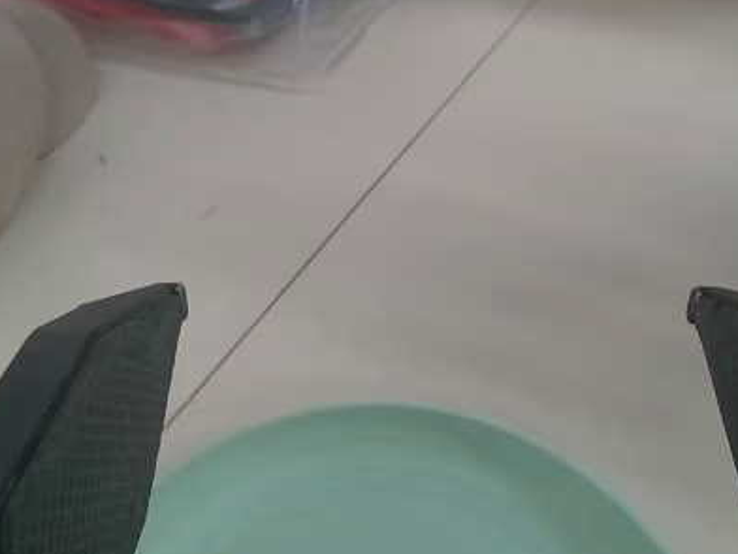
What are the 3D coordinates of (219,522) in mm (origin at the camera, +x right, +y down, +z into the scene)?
(-50, 82, 249)

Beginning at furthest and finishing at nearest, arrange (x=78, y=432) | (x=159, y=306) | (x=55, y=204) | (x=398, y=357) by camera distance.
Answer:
1. (x=55, y=204)
2. (x=398, y=357)
3. (x=159, y=306)
4. (x=78, y=432)

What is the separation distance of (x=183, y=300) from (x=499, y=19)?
17.51 inches

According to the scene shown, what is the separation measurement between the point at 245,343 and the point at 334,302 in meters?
0.042

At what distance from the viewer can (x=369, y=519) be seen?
24.9 centimetres

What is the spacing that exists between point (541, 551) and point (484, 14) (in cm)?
37.9

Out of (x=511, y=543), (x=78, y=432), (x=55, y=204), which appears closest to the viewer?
(x=78, y=432)

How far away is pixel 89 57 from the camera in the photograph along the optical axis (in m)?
0.457

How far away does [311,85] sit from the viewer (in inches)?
17.70

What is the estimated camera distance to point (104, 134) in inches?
16.51

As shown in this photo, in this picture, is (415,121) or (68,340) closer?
(68,340)

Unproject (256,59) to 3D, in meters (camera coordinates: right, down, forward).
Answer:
(-0.071, -0.140, 0.471)

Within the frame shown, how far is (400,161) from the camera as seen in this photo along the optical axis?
394 millimetres

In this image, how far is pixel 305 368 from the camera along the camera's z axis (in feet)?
0.971

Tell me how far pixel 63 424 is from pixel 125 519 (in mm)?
19

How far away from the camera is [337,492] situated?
0.254 meters

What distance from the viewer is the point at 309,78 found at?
454 millimetres

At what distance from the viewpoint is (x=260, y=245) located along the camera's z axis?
351 millimetres

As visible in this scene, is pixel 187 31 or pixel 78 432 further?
pixel 187 31

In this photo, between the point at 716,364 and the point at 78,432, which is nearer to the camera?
the point at 78,432

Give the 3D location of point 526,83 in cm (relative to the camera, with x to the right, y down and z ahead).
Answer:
(9.5, -11.7, 44.4)

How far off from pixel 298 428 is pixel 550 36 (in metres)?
0.335

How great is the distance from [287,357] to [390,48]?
0.257 metres
